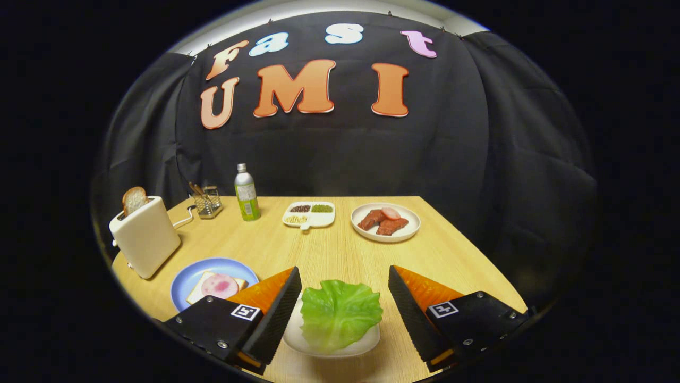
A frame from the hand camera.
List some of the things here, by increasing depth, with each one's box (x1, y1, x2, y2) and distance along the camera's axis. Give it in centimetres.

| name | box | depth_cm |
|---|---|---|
| green bottle | [235, 163, 261, 221] | 46.4 |
| metal utensil holder | [192, 186, 223, 219] | 48.0 |
| white divided dish | [282, 202, 336, 230] | 50.3 |
| white divided dish | [351, 203, 421, 243] | 54.9 |

